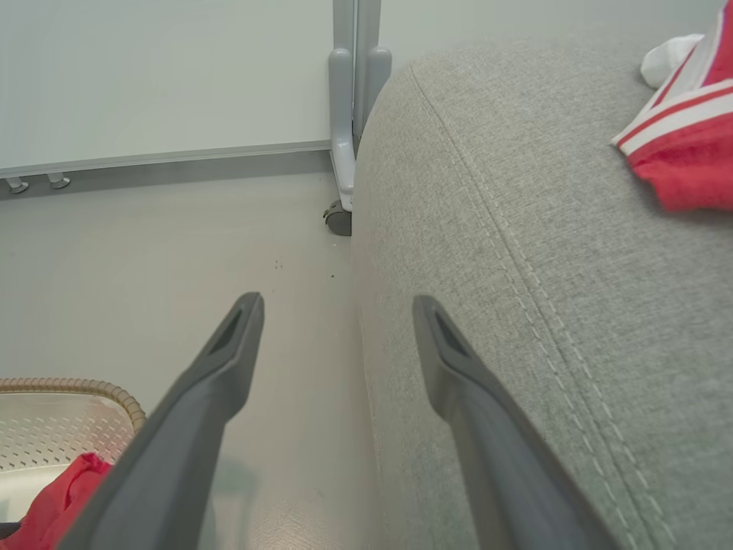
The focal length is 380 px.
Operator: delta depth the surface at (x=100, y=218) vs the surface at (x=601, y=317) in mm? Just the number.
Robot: 509
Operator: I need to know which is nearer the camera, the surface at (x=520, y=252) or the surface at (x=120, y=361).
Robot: surface at (x=520, y=252)
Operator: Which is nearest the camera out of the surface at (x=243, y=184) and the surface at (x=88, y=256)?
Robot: surface at (x=88, y=256)
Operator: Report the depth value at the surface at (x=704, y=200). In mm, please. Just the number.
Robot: 136
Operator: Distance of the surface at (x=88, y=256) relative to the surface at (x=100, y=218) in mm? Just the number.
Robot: 101
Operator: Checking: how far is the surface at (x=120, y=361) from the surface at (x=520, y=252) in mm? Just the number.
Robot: 508
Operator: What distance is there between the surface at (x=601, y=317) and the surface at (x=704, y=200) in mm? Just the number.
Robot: 54
